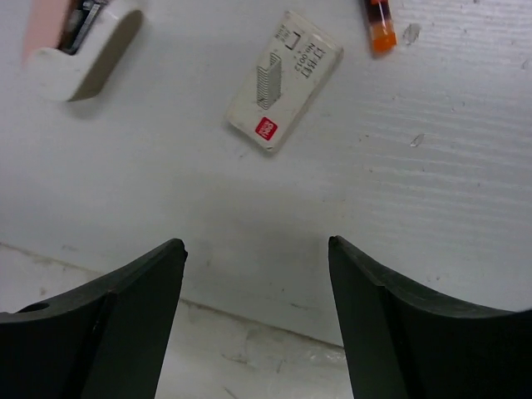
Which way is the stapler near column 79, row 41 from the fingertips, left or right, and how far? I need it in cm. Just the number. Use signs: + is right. -8.5
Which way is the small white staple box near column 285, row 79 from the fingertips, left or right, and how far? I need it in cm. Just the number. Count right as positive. +1.3
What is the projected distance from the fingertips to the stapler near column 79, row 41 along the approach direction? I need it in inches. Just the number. 3.1
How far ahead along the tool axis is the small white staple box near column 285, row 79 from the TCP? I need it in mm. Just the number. 53
